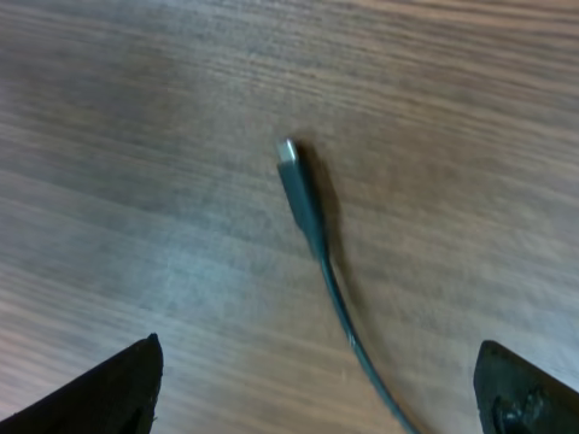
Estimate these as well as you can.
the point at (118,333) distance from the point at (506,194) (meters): 0.168
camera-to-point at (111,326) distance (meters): 0.181
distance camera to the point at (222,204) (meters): 0.144
